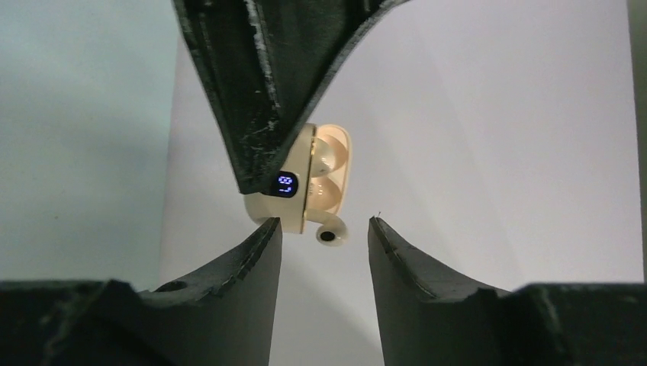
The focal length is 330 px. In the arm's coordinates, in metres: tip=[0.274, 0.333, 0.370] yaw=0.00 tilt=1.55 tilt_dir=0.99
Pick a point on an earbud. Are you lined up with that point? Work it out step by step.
Earbud: pixel (333, 230)
Spot straight below the gripper: (311, 222)
Error right in the image ≈ 0.004 m
Error up in the image ≈ -0.004 m
Image right, in the arm's axes = (cos(yaw), sin(yaw)) = (cos(0.00), sin(0.00)) = (1.000, 0.000)
Image up, in the arm's axes = (-sin(yaw), cos(yaw)) = (0.000, 1.000)
Move = error right · image right + error up · image up = 0.004 · (1.000, 0.000) + (-0.004) · (0.000, 1.000) = (0.004, -0.004) m
Goal = tip + move = (0.274, 0.333) + (0.004, -0.004) = (0.278, 0.329) m
Distance to move = √(0.004² + (-0.004)²) = 0.006 m
Lined up (within 0.02 m)? 0.006 < 0.02, so yes
